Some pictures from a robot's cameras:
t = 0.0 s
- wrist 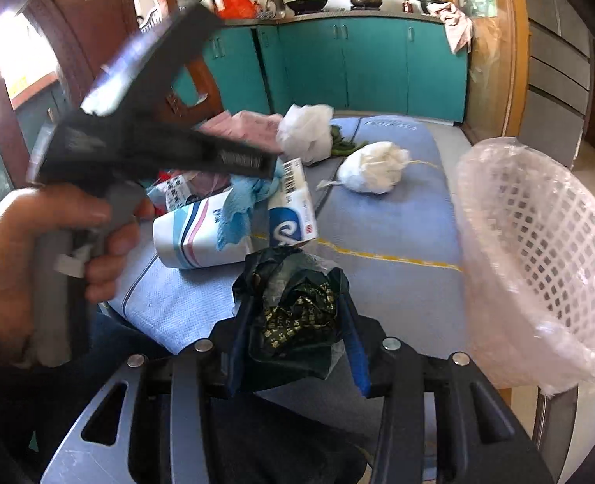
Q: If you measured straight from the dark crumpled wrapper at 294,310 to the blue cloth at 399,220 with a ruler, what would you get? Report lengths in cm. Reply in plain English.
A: Roughly 14.9 cm in a straight line.
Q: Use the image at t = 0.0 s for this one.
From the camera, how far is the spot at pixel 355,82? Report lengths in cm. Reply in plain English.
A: Maybe 129.6 cm.
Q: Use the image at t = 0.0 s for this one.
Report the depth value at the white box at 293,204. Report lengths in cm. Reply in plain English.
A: It's roughly 19.9 cm from the lens.
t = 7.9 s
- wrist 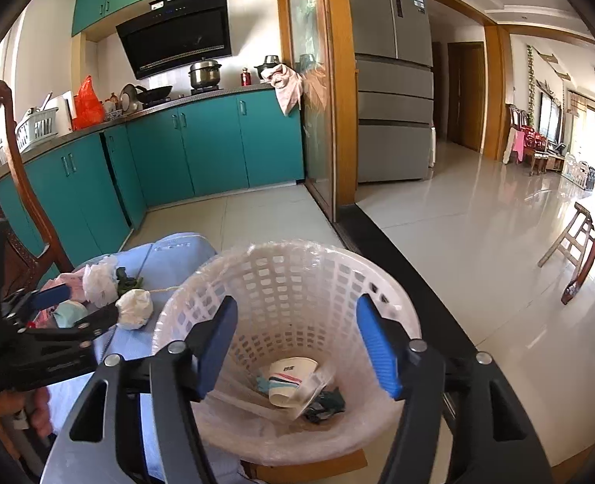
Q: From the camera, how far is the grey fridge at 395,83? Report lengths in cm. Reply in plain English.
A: Maybe 130.5 cm.
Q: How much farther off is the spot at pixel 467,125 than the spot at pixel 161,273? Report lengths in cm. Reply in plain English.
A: The spot at pixel 467,125 is farther by 270.3 cm.
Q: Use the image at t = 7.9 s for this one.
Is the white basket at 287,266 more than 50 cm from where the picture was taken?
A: Nope.
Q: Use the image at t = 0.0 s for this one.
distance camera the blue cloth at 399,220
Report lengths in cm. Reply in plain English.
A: About 21.0 cm from the camera.
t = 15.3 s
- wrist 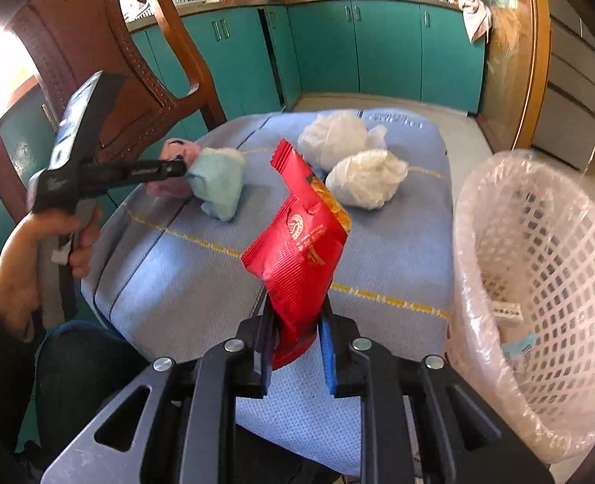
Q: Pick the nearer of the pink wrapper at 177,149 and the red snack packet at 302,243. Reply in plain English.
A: The red snack packet is closer to the camera.
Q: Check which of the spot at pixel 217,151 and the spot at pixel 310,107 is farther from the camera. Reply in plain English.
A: The spot at pixel 310,107 is the more distant one.
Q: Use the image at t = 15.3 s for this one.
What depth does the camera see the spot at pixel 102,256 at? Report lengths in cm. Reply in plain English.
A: Roughly 23.7 cm.
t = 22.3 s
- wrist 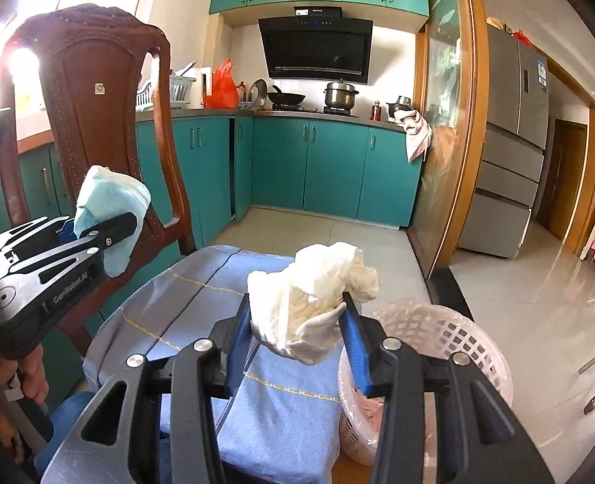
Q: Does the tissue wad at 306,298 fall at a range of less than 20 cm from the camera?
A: Yep.
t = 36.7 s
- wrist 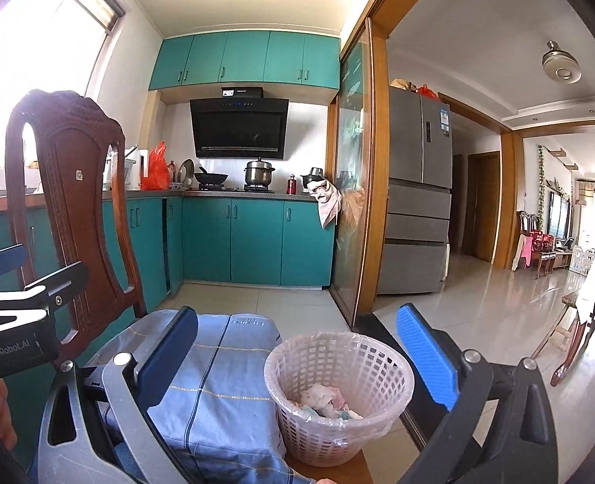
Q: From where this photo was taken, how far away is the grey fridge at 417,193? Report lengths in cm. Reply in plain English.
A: Looks like 175.8 cm.
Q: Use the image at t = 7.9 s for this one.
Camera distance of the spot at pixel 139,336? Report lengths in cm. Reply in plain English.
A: I'd estimate 25.8 cm.
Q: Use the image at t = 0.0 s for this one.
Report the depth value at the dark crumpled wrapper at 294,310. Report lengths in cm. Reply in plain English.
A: That's 10.8 cm.
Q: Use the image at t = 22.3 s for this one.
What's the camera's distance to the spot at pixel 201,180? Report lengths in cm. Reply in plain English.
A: Around 111.9 cm.
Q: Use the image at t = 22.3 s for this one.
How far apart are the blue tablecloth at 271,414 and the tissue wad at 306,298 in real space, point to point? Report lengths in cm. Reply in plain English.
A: roughly 23.2 cm
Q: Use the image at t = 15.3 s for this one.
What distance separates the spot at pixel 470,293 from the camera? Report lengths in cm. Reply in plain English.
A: Maybe 9.8 cm.
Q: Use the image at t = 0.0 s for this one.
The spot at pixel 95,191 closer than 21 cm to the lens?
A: Yep.
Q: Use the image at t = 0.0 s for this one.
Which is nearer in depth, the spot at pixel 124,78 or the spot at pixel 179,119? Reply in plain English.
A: The spot at pixel 124,78, by the look of it.
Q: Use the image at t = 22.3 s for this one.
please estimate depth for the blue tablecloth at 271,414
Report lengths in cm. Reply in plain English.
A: 23.7 cm from the camera.
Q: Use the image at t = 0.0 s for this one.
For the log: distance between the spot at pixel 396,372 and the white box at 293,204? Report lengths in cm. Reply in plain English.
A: Roughly 15.9 cm in a straight line.
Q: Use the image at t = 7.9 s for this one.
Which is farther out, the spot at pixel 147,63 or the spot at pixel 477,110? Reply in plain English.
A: The spot at pixel 477,110 sits farther back.
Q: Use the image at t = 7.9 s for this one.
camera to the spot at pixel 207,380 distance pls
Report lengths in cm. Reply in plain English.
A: 7.4 cm.
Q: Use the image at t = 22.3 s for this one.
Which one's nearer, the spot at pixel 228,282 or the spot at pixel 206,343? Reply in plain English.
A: The spot at pixel 206,343 is nearer the lens.
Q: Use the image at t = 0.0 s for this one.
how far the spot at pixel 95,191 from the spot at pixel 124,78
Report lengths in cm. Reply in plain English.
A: My estimate is 5.7 cm.
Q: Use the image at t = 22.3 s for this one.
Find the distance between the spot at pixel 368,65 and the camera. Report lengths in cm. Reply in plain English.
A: Roughly 150.0 cm.
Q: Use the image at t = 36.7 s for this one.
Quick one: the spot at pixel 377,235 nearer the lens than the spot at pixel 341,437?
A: Nope.
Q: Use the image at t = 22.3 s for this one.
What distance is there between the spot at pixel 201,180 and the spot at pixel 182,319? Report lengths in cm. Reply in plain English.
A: Around 92.3 cm, point to point.
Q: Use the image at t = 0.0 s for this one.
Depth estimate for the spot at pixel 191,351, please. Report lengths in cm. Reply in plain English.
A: It's about 7.1 cm away.
